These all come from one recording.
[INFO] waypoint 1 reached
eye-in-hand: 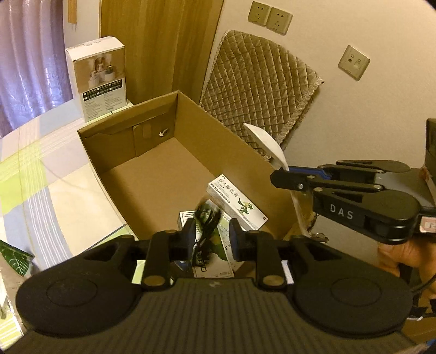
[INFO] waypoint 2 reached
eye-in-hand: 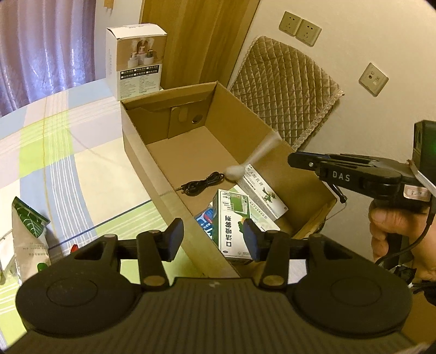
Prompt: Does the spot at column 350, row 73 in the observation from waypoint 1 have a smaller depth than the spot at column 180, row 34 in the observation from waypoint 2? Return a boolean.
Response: true

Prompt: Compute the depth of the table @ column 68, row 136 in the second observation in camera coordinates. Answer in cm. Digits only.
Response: 37.7

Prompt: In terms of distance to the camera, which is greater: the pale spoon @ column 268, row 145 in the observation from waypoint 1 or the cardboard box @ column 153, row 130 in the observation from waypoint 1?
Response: cardboard box

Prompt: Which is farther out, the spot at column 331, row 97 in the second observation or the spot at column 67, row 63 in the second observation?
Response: spot at column 67, row 63 in the second observation

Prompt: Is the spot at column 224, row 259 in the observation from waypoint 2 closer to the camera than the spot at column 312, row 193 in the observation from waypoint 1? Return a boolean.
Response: false

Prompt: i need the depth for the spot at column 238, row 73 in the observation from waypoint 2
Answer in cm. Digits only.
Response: 81.0

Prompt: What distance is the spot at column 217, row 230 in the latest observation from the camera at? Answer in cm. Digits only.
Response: 28.6

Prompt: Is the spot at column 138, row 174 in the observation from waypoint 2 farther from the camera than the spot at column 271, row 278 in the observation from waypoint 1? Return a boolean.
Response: true

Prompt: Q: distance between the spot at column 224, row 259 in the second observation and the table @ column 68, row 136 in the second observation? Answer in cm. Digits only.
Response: 42.9

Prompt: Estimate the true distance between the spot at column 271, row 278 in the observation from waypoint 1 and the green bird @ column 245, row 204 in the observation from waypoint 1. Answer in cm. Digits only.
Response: 31.4

